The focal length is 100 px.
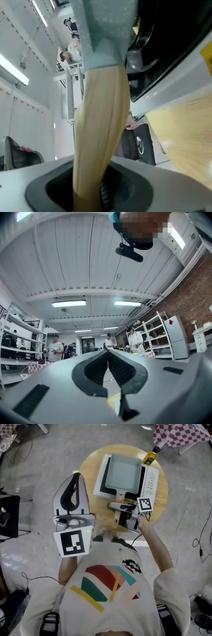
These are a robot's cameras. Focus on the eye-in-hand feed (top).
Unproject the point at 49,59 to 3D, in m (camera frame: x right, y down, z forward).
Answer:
(-2.647, -2.263, 4.077)

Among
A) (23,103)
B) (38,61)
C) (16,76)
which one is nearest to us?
(16,76)

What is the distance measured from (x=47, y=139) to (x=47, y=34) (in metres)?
5.13

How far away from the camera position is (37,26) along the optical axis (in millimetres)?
2982

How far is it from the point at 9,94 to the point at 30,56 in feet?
5.86

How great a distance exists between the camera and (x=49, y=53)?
13.476 feet

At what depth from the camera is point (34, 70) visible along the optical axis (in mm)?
2921

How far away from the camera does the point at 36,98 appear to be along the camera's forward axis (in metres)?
2.90

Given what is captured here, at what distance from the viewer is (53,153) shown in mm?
3330

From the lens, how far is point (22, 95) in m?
2.00

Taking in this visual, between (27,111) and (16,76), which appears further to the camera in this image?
(27,111)

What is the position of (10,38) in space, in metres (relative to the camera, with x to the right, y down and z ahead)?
(-2.571, -1.910, 1.709)

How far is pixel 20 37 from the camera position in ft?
7.05

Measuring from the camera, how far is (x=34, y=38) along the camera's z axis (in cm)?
289.1

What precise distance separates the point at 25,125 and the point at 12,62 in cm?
178.2

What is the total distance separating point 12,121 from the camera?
1778 millimetres

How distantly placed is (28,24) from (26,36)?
803 millimetres

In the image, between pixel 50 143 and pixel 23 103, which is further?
pixel 50 143

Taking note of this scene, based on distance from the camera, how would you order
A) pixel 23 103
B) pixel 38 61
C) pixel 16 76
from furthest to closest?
pixel 38 61
pixel 23 103
pixel 16 76

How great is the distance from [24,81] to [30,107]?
3.162 feet

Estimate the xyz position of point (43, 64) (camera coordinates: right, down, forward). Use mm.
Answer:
(-2626, -1824, 3600)

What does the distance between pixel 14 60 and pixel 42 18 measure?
241.9 cm

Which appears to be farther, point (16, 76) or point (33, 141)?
point (33, 141)
